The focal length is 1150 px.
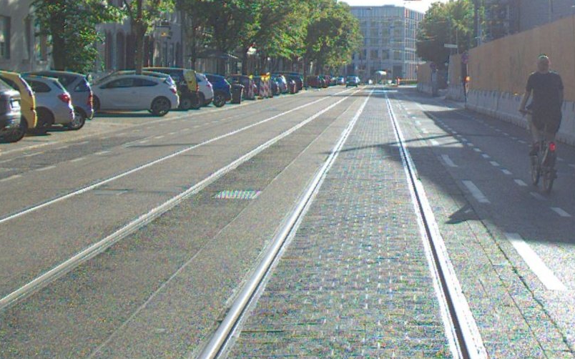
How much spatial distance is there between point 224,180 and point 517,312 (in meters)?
9.66

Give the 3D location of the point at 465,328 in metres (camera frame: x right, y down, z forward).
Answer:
(1.10, 0.88, 7.17)

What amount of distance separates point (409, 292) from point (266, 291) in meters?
1.02

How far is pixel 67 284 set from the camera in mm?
8680

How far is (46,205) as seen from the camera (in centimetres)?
1423

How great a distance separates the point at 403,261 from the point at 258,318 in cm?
257

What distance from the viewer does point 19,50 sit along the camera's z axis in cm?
4720

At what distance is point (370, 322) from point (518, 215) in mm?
6038

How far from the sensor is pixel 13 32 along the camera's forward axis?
46376 millimetres

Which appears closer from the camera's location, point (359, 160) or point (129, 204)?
point (129, 204)

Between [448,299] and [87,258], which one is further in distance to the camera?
[87,258]

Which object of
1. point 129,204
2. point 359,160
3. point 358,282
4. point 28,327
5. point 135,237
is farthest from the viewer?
point 359,160

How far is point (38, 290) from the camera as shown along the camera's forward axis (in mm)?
8414

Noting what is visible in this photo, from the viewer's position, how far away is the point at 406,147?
25.3 meters

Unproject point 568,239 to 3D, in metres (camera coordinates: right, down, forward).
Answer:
(2.70, 0.56, 10.99)

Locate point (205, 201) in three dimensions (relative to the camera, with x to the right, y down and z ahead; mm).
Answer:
(-972, 241, 14194)

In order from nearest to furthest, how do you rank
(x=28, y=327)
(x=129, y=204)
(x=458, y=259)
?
(x=28, y=327)
(x=458, y=259)
(x=129, y=204)

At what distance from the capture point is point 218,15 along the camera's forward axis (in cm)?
7226

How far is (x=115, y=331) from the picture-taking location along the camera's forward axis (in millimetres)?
7068

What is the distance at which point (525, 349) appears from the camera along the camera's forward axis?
660 centimetres

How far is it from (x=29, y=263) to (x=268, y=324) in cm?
301

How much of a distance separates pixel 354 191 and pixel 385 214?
8.11 feet

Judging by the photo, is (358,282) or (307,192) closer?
(358,282)
